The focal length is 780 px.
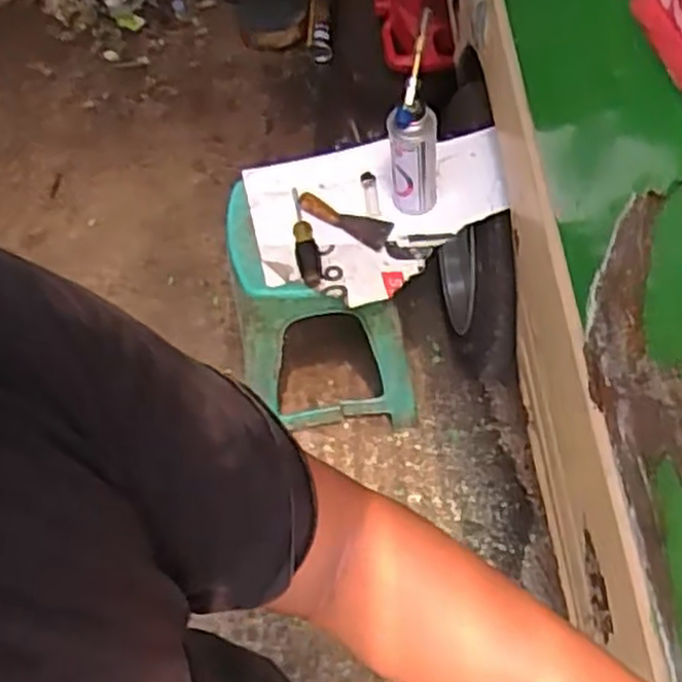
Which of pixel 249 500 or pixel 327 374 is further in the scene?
pixel 327 374

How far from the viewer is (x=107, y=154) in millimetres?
1898

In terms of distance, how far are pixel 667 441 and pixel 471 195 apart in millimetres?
585

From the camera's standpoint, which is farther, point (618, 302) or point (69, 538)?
point (618, 302)

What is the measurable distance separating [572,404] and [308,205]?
1.588 feet

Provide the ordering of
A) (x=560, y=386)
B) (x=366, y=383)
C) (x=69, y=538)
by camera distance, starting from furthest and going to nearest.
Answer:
(x=366, y=383), (x=560, y=386), (x=69, y=538)

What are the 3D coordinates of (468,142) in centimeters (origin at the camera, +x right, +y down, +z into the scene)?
(19.2, -29.6, 119.7)

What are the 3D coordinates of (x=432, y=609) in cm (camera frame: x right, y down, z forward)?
(4.6, 13.5, 38.3)

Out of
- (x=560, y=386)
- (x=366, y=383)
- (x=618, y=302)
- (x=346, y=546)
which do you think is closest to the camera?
(x=346, y=546)

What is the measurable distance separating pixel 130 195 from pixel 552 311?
1185 millimetres

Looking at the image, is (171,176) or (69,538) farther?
(171,176)

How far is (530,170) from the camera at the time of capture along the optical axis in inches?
44.41

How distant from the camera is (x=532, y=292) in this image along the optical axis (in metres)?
1.057

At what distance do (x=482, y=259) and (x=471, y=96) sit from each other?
1.150 feet

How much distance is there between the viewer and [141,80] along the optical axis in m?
1.936

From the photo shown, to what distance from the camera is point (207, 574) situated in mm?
326

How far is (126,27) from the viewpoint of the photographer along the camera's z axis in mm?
2047

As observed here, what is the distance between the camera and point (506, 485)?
1.428 metres

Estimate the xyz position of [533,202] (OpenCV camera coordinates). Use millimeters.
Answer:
(274, -196, 1125)

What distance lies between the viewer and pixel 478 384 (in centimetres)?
153.7

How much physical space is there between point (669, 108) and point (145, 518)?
109.7cm

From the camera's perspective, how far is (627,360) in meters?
0.745

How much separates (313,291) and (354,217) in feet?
0.465
